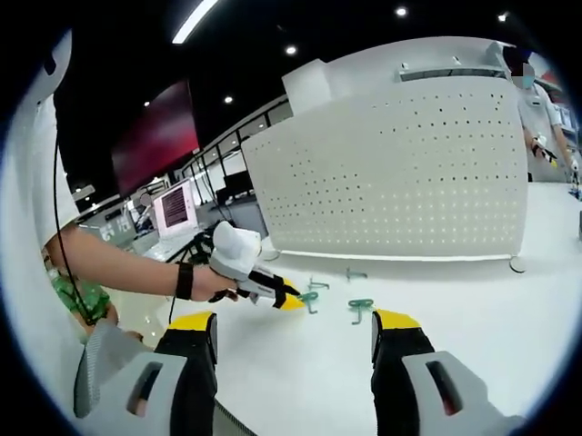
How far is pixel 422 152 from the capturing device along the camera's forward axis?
0.917 feet

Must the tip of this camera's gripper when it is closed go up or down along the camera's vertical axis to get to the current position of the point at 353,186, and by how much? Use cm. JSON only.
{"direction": "up", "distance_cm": 13.7}

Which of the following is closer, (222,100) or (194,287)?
(194,287)

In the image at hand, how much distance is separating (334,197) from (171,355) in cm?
42.3

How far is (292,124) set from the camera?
1.358ft

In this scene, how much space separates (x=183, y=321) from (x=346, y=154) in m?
0.391

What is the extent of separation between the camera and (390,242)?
392 millimetres

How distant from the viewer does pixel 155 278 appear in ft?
0.739

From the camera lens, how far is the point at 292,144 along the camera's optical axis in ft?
1.438

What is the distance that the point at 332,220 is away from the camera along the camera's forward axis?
461 millimetres

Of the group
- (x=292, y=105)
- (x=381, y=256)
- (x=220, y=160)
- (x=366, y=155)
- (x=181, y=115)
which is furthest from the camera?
(x=220, y=160)

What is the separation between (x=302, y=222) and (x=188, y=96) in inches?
25.08

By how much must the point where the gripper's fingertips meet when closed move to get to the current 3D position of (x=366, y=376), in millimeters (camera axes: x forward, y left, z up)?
(48, -80, -139)

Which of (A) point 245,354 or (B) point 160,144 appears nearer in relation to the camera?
(A) point 245,354

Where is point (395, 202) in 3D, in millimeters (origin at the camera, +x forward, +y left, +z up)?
(352, -206, 46)

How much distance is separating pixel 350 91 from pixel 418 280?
287.2 cm

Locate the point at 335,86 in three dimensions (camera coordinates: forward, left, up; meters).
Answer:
(2.262, -0.604, 2.039)

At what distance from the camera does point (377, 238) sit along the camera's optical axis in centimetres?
40.8

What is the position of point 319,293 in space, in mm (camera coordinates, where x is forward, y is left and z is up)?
(377, -52, -143)

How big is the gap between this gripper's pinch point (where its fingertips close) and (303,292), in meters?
0.283

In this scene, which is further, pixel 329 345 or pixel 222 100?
pixel 222 100

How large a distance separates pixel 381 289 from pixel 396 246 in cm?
11.4

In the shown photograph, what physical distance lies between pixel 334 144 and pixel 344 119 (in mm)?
61

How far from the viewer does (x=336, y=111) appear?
0.342 metres

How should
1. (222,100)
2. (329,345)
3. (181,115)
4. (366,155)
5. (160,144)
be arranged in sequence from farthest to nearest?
(222,100) → (160,144) → (181,115) → (366,155) → (329,345)

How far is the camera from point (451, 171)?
257 mm

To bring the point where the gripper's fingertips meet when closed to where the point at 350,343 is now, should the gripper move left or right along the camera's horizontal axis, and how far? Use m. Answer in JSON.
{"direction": "right", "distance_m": 0.073}
